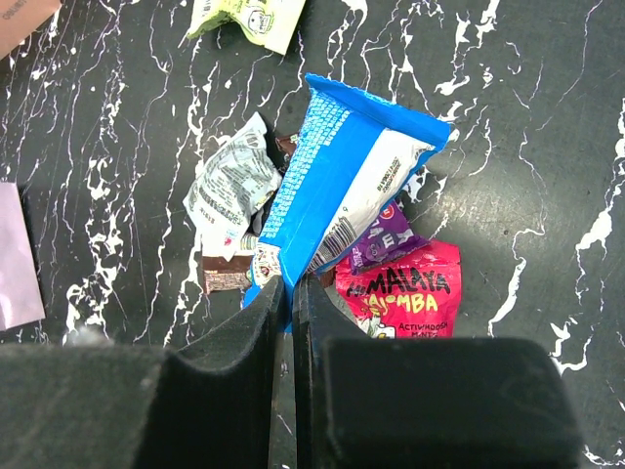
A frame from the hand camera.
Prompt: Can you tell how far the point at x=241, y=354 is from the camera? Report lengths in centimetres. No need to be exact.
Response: About 7 cm

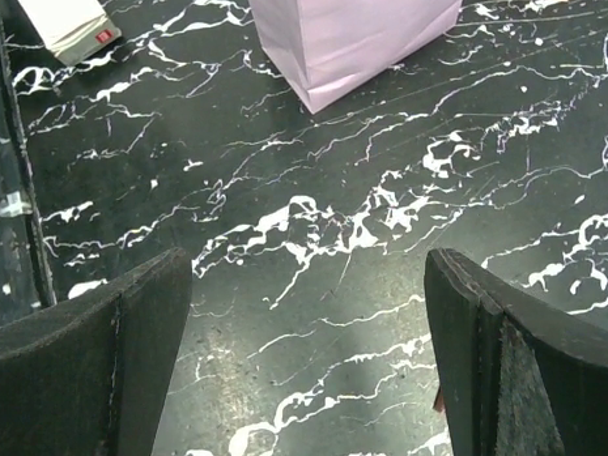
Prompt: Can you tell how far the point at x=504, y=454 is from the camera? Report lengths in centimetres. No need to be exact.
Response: About 9 cm

